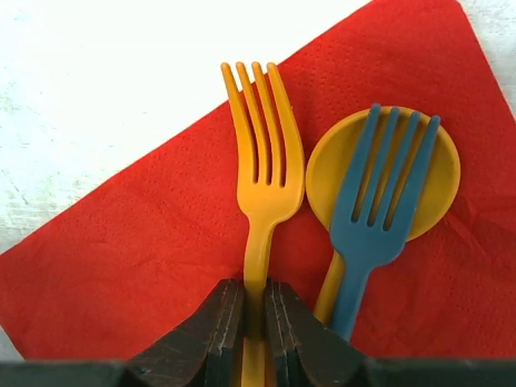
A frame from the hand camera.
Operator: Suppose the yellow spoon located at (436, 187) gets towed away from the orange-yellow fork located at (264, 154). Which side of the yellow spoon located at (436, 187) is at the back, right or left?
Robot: left
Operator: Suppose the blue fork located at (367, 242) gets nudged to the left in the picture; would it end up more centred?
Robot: yes
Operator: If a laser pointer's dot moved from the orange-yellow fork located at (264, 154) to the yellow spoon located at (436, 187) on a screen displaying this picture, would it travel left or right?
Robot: right
